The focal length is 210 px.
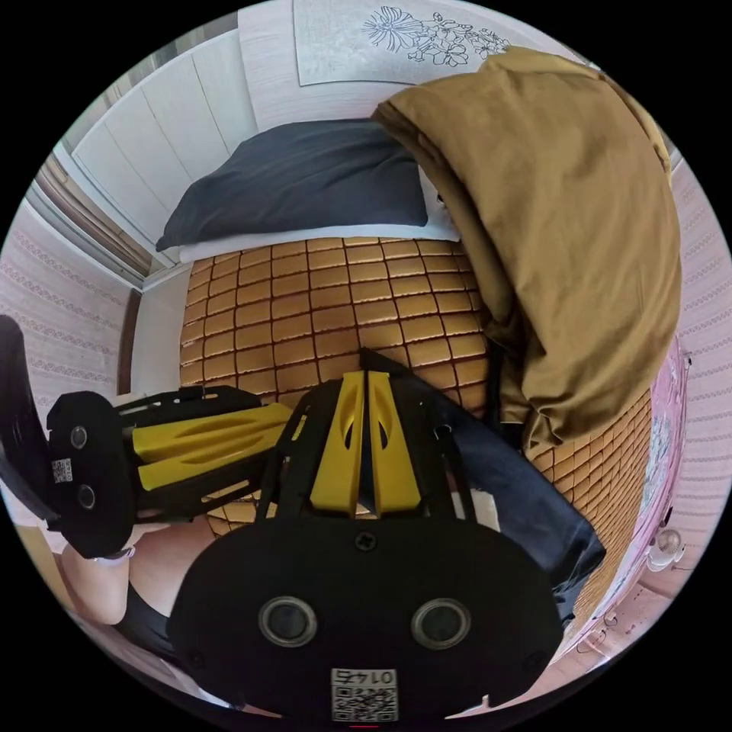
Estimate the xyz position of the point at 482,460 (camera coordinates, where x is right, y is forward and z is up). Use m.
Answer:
(0.120, 0.195, -0.091)

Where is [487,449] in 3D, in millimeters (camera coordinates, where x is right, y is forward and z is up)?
(126, 195, -80)

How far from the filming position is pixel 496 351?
214 mm

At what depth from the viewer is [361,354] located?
214 mm

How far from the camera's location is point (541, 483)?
0.613 ft

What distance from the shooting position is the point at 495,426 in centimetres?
20.4

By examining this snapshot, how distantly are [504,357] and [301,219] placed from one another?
283 mm

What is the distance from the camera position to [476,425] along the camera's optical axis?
19.9cm

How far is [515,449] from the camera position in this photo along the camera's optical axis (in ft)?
0.653

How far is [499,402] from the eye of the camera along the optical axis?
207 mm

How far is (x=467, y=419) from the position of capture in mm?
201

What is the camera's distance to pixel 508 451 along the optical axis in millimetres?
193

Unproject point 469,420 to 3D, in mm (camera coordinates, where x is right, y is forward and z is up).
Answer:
(104, 200, -48)
